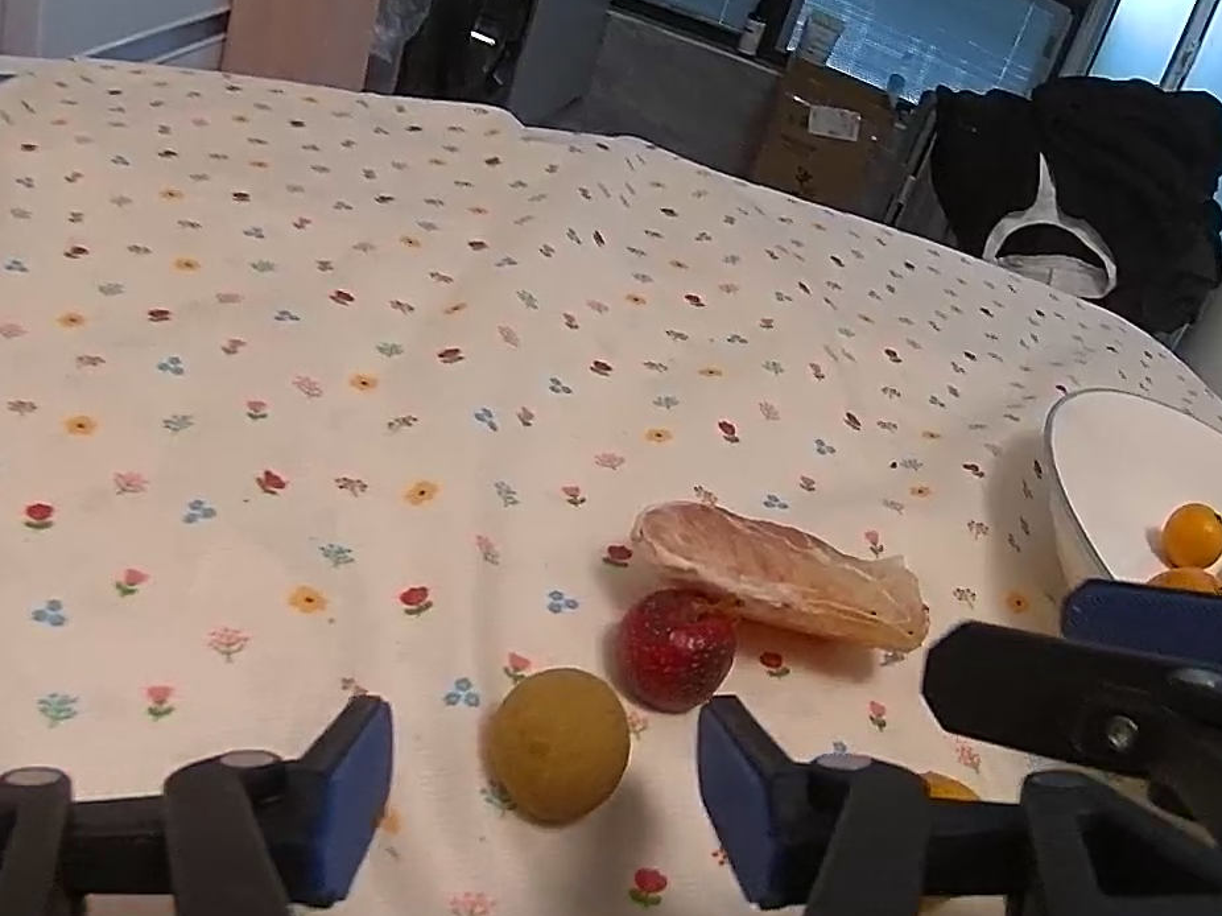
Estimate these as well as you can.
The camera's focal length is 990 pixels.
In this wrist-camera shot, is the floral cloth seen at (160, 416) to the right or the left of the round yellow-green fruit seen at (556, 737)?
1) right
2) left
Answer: 2
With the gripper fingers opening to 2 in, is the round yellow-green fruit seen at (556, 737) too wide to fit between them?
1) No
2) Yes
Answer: 1
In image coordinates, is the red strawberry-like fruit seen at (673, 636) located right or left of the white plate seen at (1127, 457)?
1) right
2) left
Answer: 2
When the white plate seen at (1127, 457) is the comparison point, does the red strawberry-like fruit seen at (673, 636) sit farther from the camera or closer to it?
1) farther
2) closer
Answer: 2
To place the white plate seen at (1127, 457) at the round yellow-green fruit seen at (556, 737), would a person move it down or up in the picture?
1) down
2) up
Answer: 1
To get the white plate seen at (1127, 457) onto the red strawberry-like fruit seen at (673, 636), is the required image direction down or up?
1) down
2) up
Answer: 1
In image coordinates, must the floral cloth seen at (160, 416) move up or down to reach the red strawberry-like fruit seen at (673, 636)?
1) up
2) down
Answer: 2
